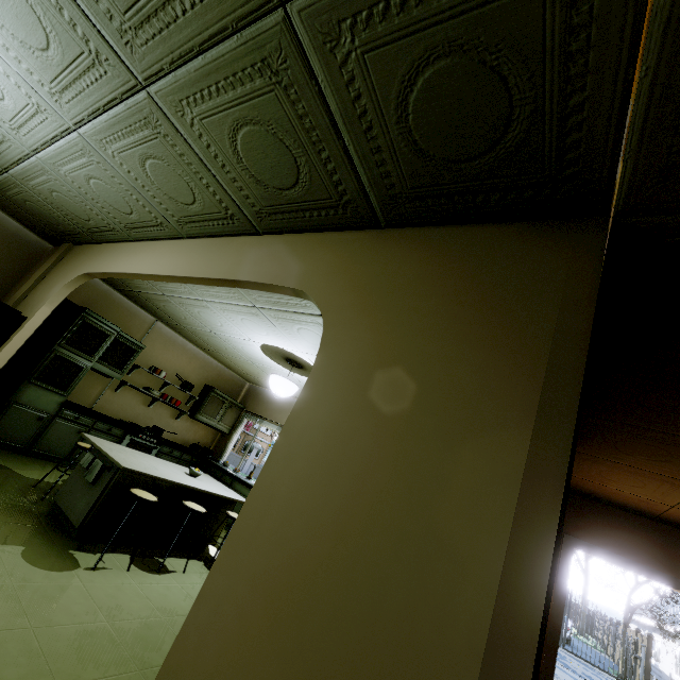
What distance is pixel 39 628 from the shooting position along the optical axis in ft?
6.97

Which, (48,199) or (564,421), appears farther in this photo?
(48,199)

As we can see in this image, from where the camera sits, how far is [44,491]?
412cm

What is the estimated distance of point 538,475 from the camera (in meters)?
0.97

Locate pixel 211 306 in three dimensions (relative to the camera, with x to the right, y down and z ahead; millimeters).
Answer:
(-1674, -438, 4445)

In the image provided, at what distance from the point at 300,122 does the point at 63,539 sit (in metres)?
4.20

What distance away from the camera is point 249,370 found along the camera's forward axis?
23.6ft

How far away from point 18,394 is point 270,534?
5.66 metres

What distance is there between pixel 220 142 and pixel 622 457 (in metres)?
4.09

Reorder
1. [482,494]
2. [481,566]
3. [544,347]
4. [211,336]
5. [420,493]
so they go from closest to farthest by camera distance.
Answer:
[481,566]
[482,494]
[420,493]
[544,347]
[211,336]

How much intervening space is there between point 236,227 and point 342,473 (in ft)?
6.57

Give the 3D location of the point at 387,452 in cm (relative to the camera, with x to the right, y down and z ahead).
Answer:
(17, 40, 120)

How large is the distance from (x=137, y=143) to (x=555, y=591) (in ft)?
20.9

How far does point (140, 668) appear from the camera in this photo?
2.20 m

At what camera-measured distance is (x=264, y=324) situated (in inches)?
165

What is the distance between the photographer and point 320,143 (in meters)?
1.58

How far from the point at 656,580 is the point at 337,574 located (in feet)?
17.1

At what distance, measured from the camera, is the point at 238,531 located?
4.22 ft

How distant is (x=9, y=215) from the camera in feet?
15.7

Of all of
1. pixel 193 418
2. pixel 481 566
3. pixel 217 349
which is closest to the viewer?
pixel 481 566

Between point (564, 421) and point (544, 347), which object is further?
point (544, 347)

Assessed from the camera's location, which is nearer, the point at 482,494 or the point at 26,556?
the point at 482,494

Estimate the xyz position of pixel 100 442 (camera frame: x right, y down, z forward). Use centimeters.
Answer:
(-280, 120, 398)
